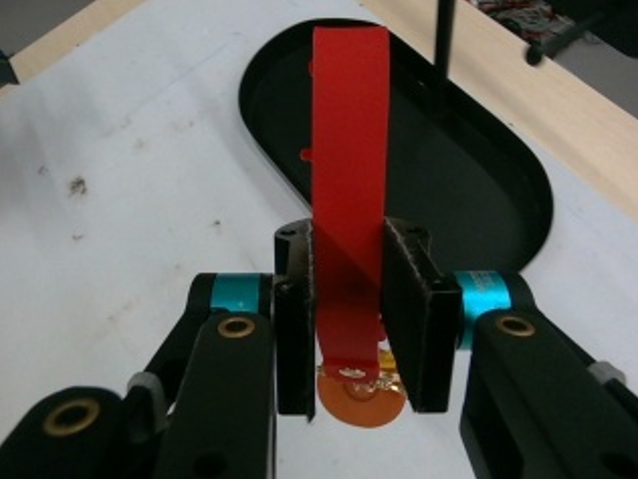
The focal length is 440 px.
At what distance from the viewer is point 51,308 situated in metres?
0.373

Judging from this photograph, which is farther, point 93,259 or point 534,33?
point 534,33

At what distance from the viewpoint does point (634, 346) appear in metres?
0.297

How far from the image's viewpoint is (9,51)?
1.482 m

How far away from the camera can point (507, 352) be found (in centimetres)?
6.2

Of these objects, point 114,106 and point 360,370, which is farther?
point 114,106

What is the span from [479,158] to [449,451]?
0.723 ft

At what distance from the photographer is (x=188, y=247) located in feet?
1.222

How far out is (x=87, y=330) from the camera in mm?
359

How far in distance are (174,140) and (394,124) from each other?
0.208 m

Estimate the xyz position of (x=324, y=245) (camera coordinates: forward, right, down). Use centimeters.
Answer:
(11.0, 0.1, 0.2)

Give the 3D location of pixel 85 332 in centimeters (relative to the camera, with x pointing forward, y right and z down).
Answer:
(35.9, -19.6, 7.8)

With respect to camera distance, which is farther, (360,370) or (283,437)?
(283,437)

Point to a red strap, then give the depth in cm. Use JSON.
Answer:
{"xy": [346, 170], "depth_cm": 10.2}

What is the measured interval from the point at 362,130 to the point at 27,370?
1.263ft

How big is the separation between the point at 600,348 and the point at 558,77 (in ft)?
0.801

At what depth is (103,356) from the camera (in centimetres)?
34.9

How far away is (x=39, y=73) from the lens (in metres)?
0.490
